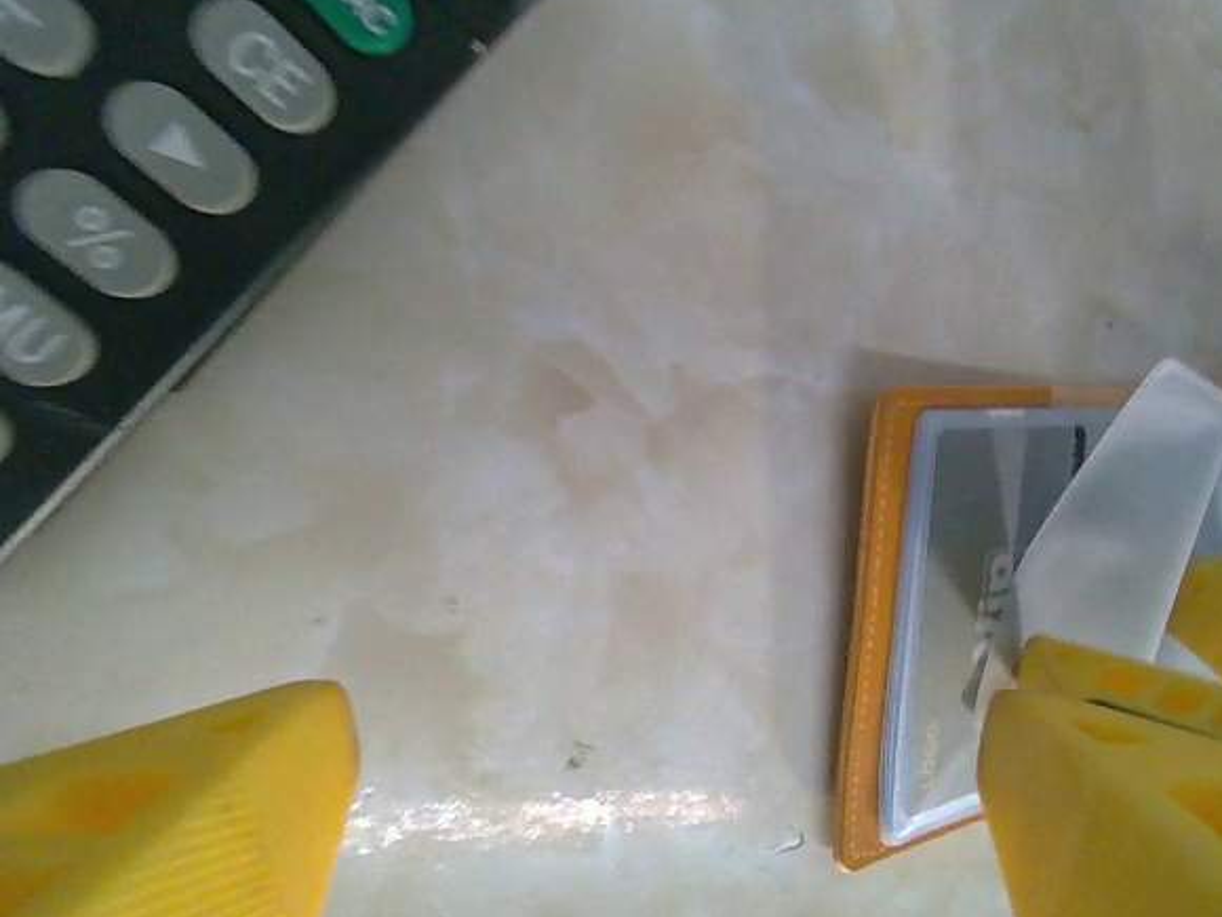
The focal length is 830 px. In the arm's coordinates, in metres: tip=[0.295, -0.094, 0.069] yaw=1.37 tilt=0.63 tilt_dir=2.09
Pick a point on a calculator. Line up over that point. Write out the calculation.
Calculator: pixel (213, 72)
Where the gripper would land: (509, 607)
Offset right in the image ≈ -0.044 m
Offset up in the image ≈ 0.076 m
Image right, in the arm's axes = (cos(yaw), sin(yaw)) = (cos(1.37), sin(1.37)) = (0.199, 0.980)
Image up, in the arm's axes = (-sin(yaw), cos(yaw)) = (-0.980, 0.199)
Move = offset right × image right + offset up × image up = -0.044 × (0.199, 0.980) + 0.076 × (-0.980, 0.199) = (-0.083, -0.028) m
New position = tip + move = (0.295, -0.094) + (-0.083, -0.028) = (0.212, -0.122) m
Distance to move = √((-0.083)² + (-0.028)²) = 0.088 m
Lined up before the move (within 0.02 m)? 0.088 ≥ 0.02, so no
